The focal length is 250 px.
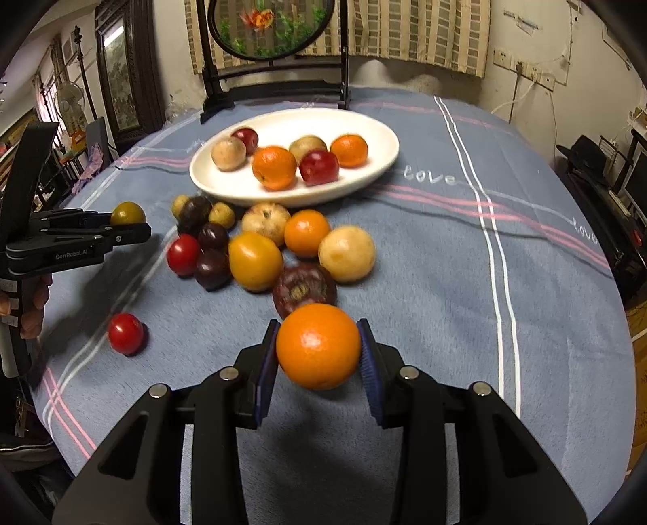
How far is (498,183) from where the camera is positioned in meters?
0.244

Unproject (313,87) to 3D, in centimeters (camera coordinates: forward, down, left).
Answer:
(46.2, -39.9, 1.6)

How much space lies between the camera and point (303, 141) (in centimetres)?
25.9

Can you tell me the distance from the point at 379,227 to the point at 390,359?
5.64 inches

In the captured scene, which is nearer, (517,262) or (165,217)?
(517,262)

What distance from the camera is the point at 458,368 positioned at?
5.07 inches

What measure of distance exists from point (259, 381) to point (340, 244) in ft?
0.342

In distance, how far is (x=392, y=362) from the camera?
3.33 inches

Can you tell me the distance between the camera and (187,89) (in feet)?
3.659

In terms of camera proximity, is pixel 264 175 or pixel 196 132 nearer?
pixel 264 175

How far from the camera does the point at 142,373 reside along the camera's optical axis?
13.1 cm

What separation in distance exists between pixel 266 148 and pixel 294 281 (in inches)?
5.83

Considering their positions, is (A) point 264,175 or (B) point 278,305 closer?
(B) point 278,305

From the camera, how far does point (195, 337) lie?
152 mm

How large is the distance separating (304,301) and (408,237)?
4.23 inches

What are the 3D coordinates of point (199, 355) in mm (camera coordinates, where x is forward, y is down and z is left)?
(143, 62, 81)

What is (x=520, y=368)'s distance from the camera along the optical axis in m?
0.118
